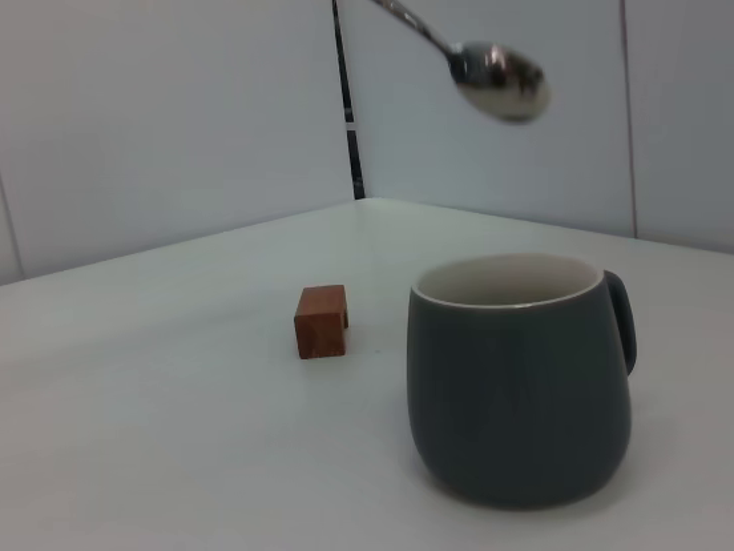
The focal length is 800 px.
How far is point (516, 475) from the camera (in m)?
0.317
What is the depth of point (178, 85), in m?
0.891
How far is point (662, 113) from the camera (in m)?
0.642
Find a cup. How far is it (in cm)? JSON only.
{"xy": [523, 350], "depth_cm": 30.7}
